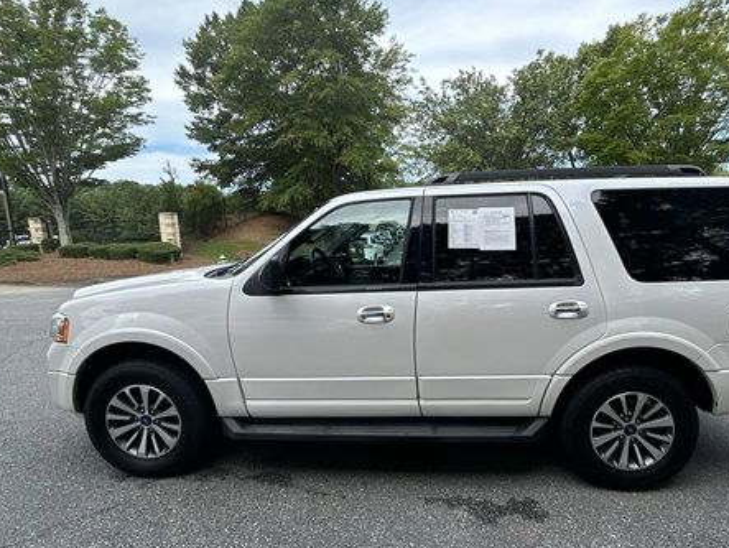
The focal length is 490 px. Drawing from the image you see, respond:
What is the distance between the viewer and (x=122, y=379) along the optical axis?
11.0 ft

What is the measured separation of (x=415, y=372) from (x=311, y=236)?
3.62 ft

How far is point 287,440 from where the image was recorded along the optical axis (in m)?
3.09

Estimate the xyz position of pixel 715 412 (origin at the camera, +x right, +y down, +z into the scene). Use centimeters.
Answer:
(217, 85, 276)

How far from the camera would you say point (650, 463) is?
2.76 metres

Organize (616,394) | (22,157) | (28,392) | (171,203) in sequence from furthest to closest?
(171,203), (22,157), (28,392), (616,394)

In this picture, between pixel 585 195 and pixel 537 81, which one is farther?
pixel 537 81

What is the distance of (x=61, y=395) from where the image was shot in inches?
137

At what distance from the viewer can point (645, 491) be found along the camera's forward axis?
277 centimetres

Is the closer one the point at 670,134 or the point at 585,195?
the point at 585,195

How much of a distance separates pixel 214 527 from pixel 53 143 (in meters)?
24.1

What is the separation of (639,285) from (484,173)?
4.26 ft

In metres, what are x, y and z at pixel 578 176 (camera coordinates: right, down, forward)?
(1.40, -0.63, 3.09)

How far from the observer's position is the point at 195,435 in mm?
3293

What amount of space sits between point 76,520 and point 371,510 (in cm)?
169

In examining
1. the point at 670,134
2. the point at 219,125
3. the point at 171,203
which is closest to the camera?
the point at 670,134

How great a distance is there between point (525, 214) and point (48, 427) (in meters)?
4.26

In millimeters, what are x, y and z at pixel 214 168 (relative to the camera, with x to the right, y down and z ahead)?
(-9372, -6667, 33318)

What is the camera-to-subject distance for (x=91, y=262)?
20047mm

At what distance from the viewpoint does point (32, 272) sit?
18.6 m

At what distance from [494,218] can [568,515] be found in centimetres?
179

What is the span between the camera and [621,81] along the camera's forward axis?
18.8 metres

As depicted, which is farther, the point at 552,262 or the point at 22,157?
the point at 22,157
